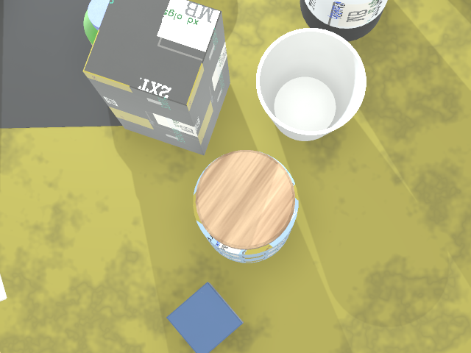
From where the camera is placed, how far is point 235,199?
65.3cm

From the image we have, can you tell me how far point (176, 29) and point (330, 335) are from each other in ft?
1.031

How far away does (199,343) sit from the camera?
74.0cm

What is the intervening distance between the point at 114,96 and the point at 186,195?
16.0 centimetres

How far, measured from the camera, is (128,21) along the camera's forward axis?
0.620 m

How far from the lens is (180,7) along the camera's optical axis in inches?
24.42

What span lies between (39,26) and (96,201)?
0.171m

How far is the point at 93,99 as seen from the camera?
0.818 m

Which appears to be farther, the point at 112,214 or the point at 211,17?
the point at 112,214

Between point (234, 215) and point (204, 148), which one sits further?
point (204, 148)

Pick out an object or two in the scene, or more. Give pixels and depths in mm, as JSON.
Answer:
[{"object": "box", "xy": [162, 68], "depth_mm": 614}, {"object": "cup", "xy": [310, 83], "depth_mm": 811}]

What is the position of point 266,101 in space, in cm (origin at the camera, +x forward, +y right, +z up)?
(75.0, 2.6, 6.2)

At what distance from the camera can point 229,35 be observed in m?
0.824

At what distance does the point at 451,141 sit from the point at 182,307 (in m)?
0.280

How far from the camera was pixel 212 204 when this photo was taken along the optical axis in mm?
653

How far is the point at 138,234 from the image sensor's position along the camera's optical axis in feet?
2.622

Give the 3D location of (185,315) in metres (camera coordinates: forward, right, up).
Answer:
(0.744, -0.041, -0.114)

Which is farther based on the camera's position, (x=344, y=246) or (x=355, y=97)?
(x=344, y=246)
